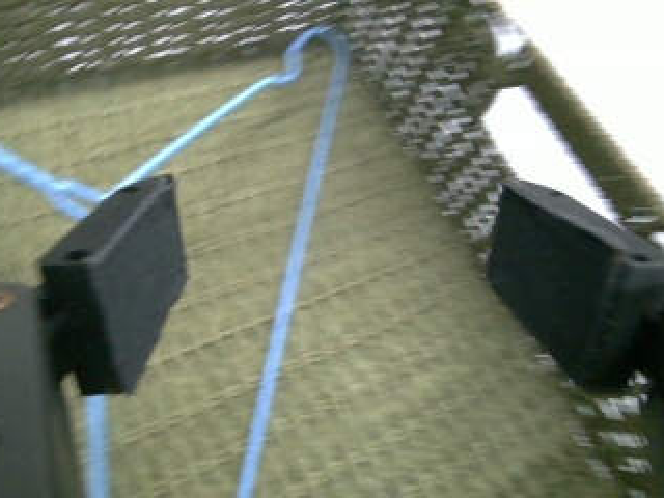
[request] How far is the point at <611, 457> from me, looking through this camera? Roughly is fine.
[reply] I'd estimate 9 inches.
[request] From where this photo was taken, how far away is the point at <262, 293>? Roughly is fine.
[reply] Approximately 9 inches.
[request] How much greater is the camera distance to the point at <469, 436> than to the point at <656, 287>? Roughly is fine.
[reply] Something like 6 inches.
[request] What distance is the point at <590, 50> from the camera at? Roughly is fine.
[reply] 16 inches from the camera.
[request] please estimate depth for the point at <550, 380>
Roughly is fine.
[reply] It's about 10 inches away.
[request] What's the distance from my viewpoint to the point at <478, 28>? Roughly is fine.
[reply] Its depth is about 8 inches.
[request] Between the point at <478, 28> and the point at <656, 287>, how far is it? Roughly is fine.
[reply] Best guess: 7 inches.
